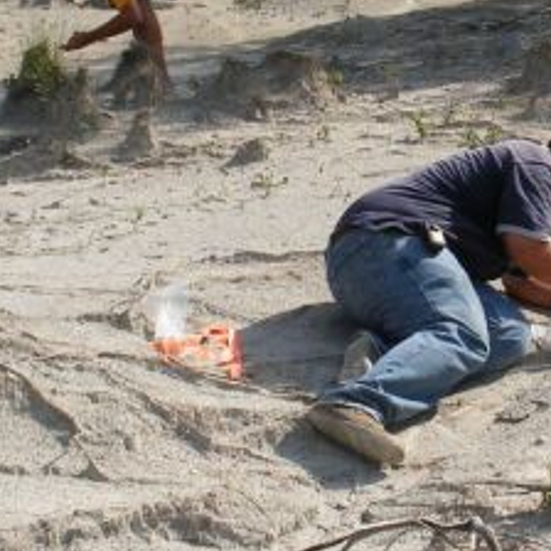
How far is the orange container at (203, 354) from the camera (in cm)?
492.6
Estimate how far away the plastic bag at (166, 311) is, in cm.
519.1
